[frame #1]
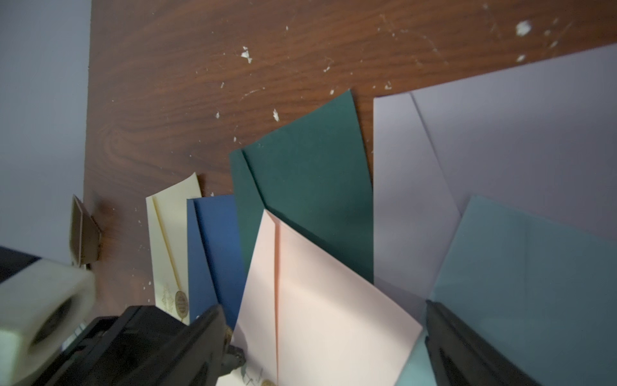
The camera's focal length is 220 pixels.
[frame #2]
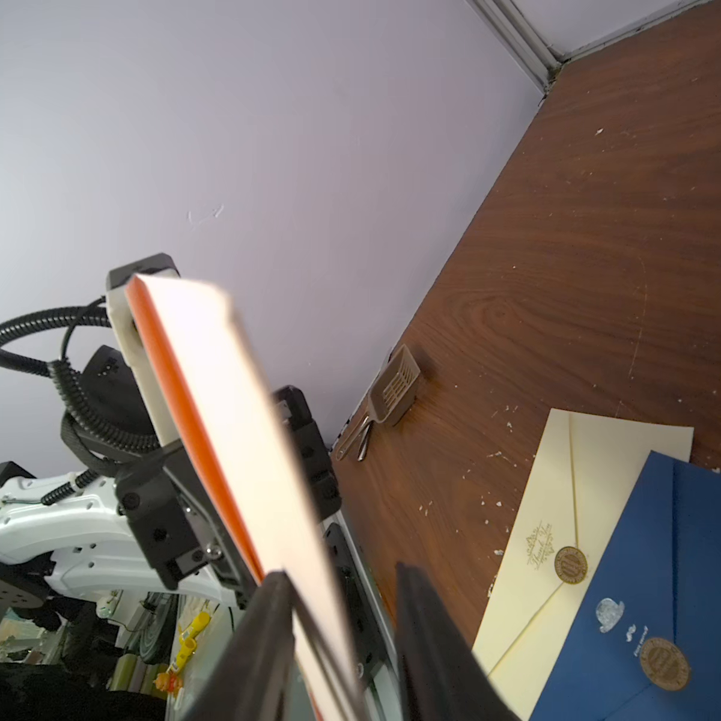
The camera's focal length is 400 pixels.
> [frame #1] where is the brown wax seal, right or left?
left
